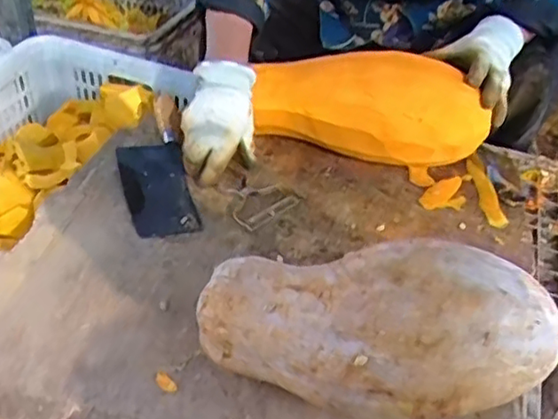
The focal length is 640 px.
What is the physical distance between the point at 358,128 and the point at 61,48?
56.2 cm

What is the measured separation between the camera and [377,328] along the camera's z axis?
18.83 inches

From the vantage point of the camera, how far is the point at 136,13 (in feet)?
4.54

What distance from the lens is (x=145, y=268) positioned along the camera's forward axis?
2.206 feet

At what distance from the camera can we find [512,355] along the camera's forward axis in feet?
1.61

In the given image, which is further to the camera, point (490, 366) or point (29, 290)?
point (29, 290)

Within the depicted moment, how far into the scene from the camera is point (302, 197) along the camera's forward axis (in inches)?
30.16

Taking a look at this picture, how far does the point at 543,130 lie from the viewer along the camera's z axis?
1690 millimetres

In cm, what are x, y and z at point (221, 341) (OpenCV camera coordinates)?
(-4.8, 11.0, 53.6)

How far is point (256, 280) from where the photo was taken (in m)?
0.54

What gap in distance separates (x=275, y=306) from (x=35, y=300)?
26.4cm

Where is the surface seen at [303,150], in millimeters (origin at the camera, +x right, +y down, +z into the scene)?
(33, -79, 857)

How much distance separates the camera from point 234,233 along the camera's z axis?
725 mm

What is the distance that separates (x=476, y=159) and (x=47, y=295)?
0.56 meters

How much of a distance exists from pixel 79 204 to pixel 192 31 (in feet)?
1.80

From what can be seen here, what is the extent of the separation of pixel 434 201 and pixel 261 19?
318 millimetres

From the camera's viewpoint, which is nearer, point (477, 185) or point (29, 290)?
point (29, 290)

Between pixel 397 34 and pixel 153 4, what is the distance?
612mm

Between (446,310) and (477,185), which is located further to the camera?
(477,185)

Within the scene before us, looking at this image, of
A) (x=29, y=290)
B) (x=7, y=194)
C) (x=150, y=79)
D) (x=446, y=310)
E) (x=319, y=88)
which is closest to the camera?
(x=446, y=310)

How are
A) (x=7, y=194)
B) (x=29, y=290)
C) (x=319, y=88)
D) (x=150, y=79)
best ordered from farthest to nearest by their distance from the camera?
(x=150, y=79) > (x=7, y=194) > (x=319, y=88) > (x=29, y=290)

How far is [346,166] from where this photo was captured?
2.732ft

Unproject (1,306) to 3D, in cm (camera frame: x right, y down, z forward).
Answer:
(-27.0, 9.4, 62.8)
